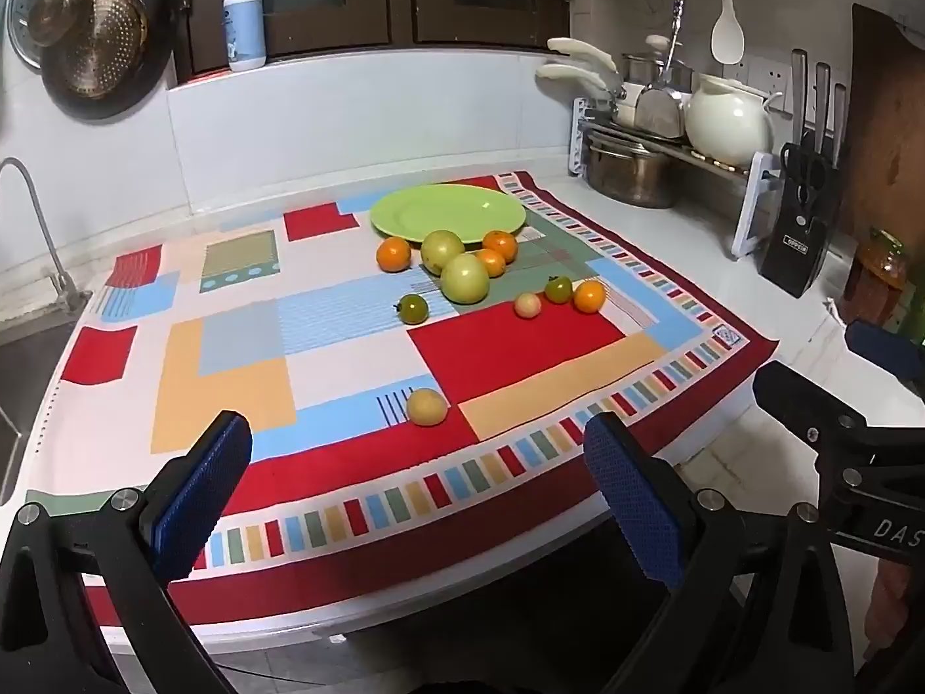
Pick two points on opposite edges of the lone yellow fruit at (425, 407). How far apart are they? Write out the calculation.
Physical span ~ 2.9 cm
Edge pixels: (406, 403), (447, 412)
Span in pixels = sqrt((447 - 406)**2 + (412 - 403)**2) = 42 px
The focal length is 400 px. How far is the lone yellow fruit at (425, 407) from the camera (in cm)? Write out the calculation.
Distance from the camera = focal length * physical span / span in pixels = 400 * 2.9 / 42 = 27.6 cm
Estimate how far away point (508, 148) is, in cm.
71.6
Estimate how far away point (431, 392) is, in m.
0.281
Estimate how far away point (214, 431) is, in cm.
9.0
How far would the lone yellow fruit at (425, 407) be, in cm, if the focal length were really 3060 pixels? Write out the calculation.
Distance from the camera = focal length * physical span / span in pixels = 3060 * 2.9 / 42 = 211.3 cm
